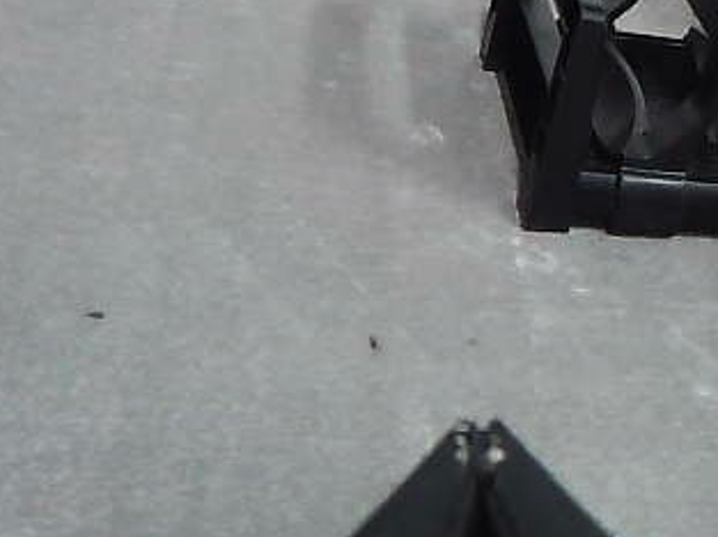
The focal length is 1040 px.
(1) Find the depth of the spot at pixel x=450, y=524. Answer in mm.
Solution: 101
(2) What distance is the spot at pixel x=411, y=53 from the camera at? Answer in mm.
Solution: 415
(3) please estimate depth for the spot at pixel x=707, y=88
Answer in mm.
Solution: 329
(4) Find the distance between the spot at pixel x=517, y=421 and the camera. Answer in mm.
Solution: 271
